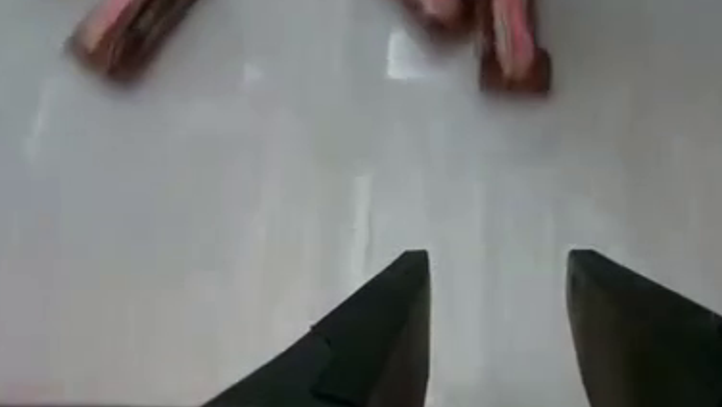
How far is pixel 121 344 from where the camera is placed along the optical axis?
0.312m

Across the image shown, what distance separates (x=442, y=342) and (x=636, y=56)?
0.598 ft

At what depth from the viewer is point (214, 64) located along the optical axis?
0.354m

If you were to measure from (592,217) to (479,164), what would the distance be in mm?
62

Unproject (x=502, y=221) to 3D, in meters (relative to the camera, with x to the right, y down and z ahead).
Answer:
(0.070, 0.009, 0.300)

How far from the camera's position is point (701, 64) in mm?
307

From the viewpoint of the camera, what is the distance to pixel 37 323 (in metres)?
0.322

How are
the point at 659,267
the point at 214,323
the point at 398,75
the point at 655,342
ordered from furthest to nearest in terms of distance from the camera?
the point at 398,75
the point at 214,323
the point at 659,267
the point at 655,342

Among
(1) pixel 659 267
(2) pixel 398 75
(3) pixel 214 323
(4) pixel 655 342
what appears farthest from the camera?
(2) pixel 398 75

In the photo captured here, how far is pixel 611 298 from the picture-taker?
82 mm

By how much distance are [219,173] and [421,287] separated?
0.842 feet

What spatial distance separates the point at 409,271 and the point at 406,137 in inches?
9.10

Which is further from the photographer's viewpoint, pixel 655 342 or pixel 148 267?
pixel 148 267

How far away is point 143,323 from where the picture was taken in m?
0.314

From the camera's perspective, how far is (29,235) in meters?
0.338

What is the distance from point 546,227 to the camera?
0.295m

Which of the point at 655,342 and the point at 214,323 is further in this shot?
the point at 214,323

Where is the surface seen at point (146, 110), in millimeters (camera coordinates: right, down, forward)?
(-114, -51, 352)

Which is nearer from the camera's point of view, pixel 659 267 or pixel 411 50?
pixel 659 267

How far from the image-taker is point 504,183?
0.306m

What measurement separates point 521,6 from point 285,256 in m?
0.174

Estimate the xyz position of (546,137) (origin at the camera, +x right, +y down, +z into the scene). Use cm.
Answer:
(9.5, -3.4, 30.9)

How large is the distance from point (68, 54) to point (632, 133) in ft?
1.031
